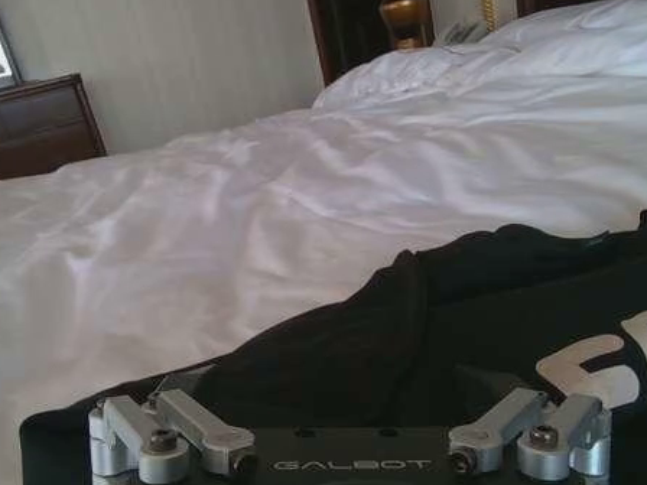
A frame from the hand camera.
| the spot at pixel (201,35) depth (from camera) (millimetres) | 3374 |
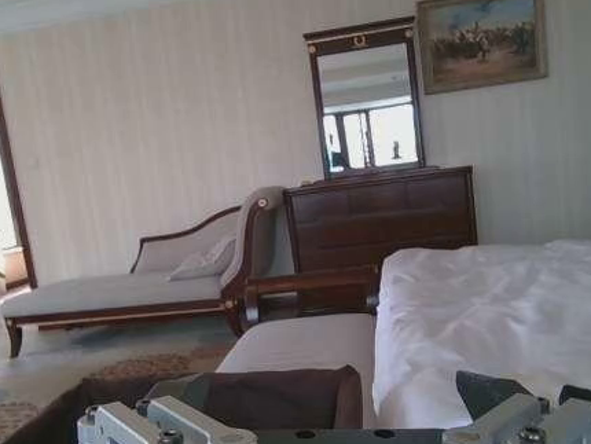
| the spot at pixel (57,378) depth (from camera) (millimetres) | 2905 |
